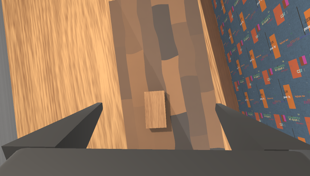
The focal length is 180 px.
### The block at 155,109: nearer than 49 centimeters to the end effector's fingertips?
yes

